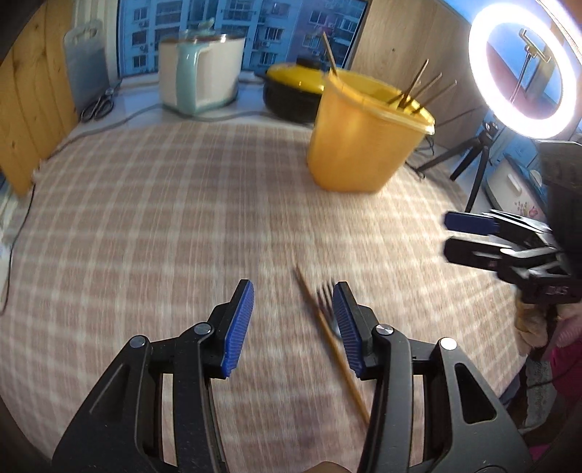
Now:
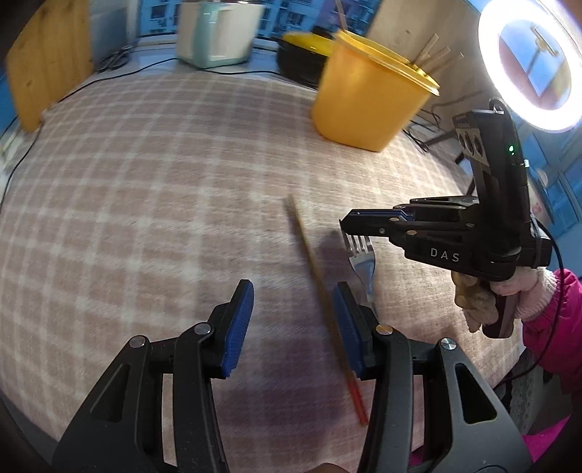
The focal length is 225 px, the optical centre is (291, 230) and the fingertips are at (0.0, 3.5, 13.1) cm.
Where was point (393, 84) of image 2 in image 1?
[390, 130]
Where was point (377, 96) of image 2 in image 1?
[374, 145]
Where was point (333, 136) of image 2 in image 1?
[331, 185]
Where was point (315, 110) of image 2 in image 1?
[311, 159]
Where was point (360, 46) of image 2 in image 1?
[353, 94]
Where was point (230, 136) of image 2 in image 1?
[230, 202]
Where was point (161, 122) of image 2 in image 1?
[157, 190]
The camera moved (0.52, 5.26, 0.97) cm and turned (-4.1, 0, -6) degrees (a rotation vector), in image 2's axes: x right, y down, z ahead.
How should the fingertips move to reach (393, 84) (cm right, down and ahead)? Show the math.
Match in image 1: (390, 130)
Lens distortion: too large to triangulate
Estimated depth ≈ 19.6 cm
Right of the camera ≈ 11.6 cm
Down from the camera ≈ -16.6 cm
From the fingertips = (right, down, depth) - fingertips = (11.6, -16.6, 19.6) - (0.0, 3.5, 13.1) = (11.6, -20.1, 6.5) cm
Between the fingers? no
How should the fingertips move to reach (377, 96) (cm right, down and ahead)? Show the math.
Match in image 1: (374, 145)
Lens distortion: too large to triangulate
Estimated depth ≈ 21.6 cm
Right of the camera ≈ 10.0 cm
Down from the camera ≈ -15.7 cm
From the fingertips = (right, down, depth) - fingertips = (10.0, -15.7, 21.6) - (0.0, 3.5, 13.1) = (10.0, -19.2, 8.5) cm
Between the fingers? no
